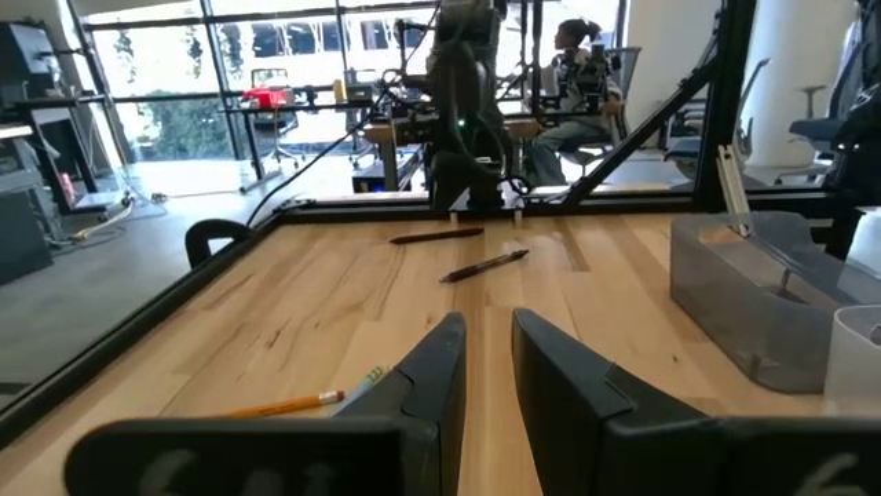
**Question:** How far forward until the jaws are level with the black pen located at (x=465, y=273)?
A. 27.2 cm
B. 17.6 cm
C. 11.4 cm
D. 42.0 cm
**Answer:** D

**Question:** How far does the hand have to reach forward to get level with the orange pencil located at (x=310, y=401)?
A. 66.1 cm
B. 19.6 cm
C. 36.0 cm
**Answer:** B

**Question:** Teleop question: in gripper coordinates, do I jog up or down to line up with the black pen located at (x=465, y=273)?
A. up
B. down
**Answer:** B

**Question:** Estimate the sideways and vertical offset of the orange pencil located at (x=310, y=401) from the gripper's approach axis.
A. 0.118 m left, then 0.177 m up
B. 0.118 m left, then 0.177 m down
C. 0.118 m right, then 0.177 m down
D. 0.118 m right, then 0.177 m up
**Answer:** B

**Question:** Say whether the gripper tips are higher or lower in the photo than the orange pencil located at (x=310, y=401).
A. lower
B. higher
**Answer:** B

